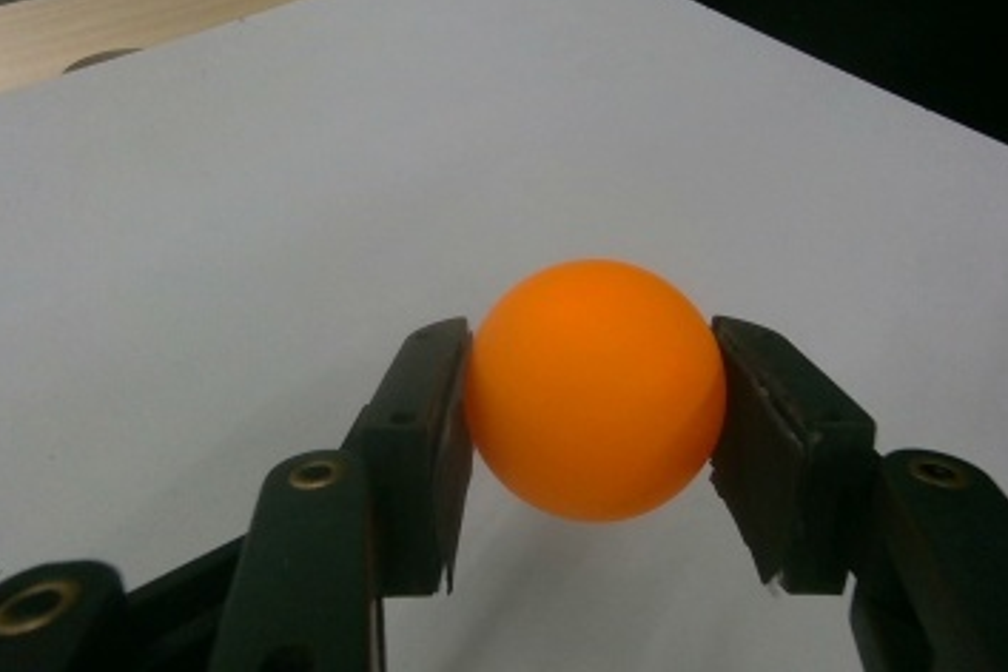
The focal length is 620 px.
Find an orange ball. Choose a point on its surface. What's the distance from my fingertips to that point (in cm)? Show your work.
Where the fingertips would meet: at (582, 371), depth ≈ 11.4 cm
Orange ball: at (593, 405), depth ≈ 7.0 cm
Forward = object depth - fingertip depth = 7.0 - 11.4 = -4.4 cm
Right of the fingertips ≈ -0.2 cm
Down from the fingertips ≈ 0.1 cm
Straight-line distance = √(forward² + right² + down²) = √((-4.4)² + (-0.2)² + 0.1²) = 4.4 cm
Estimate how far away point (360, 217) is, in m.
0.201
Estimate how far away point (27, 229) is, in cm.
17.9
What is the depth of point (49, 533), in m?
0.131
